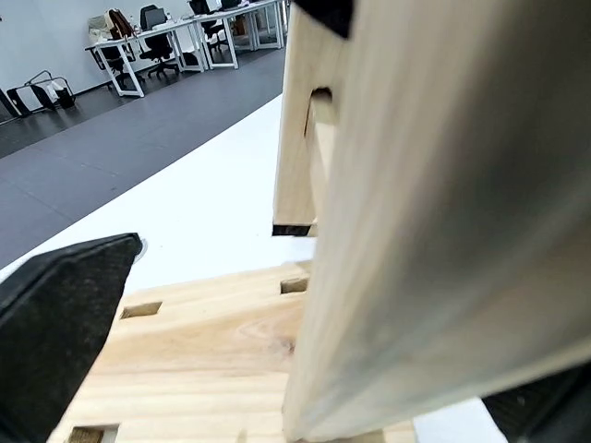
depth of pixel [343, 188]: 5 centimetres.
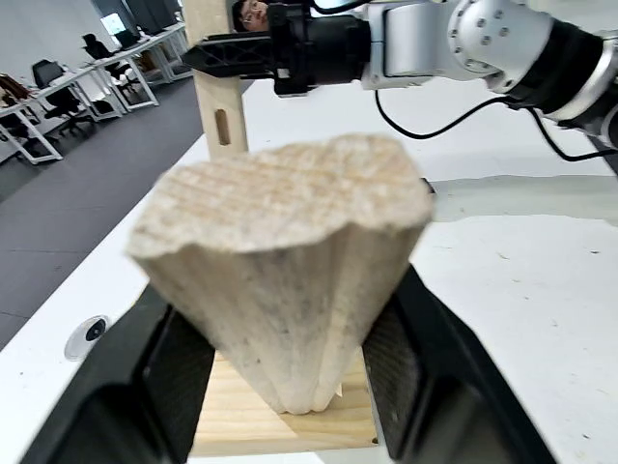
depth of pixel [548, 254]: 25 centimetres.
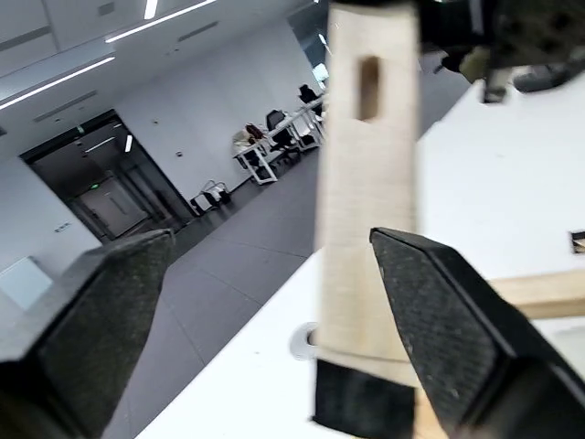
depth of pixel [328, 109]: 13 centimetres.
